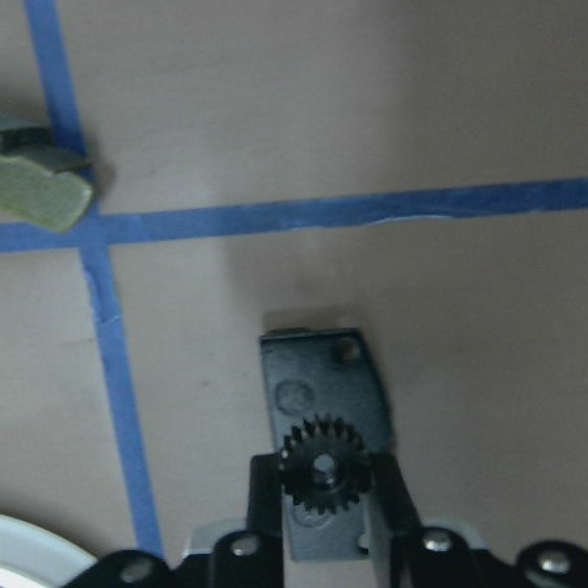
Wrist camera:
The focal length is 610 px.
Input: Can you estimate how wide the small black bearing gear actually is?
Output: 2.2 centimeters.
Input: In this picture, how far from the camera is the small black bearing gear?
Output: 15.3 centimeters.
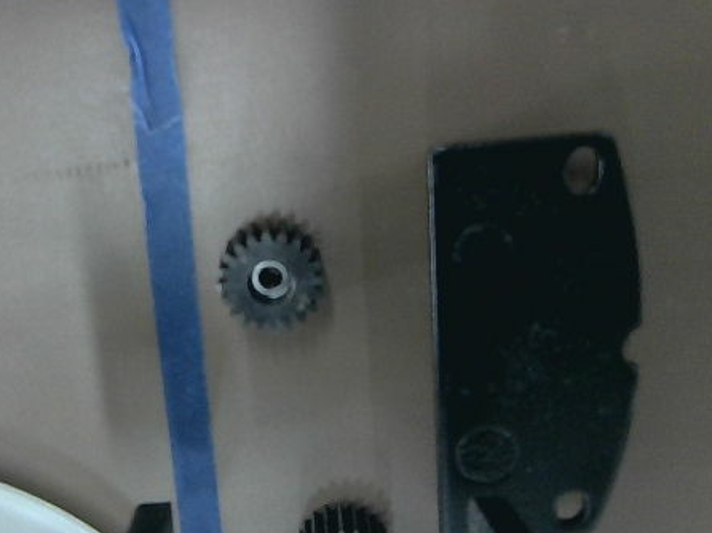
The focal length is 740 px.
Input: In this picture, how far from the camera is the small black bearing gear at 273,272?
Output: 15.3 centimeters.
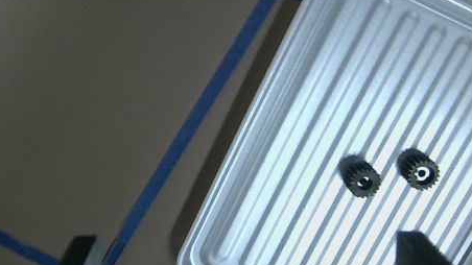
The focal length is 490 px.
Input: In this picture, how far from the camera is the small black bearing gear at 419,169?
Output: 32.0 centimeters.
